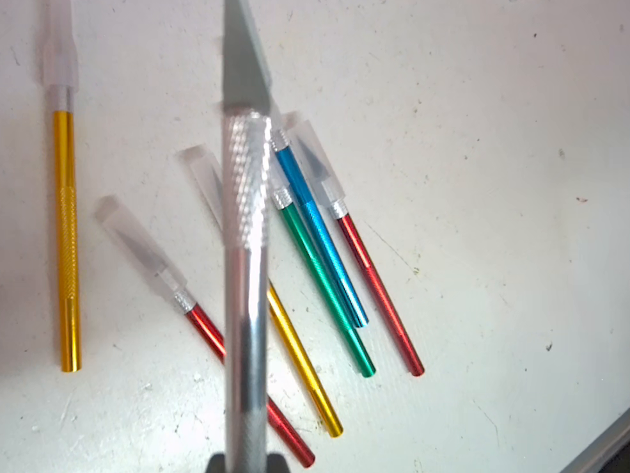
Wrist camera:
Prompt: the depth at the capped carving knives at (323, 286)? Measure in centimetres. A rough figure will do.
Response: 21cm

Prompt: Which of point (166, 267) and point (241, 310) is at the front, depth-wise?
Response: point (241, 310)

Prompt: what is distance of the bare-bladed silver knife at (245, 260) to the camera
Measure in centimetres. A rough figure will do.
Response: 8cm

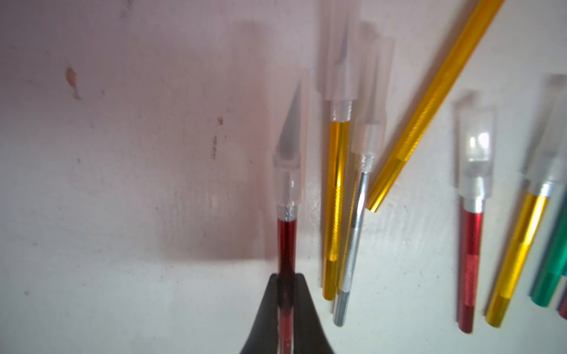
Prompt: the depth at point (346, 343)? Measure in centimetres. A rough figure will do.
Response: 13cm

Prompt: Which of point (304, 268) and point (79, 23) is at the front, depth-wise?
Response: point (79, 23)

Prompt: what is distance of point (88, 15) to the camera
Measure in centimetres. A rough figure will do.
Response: 7cm

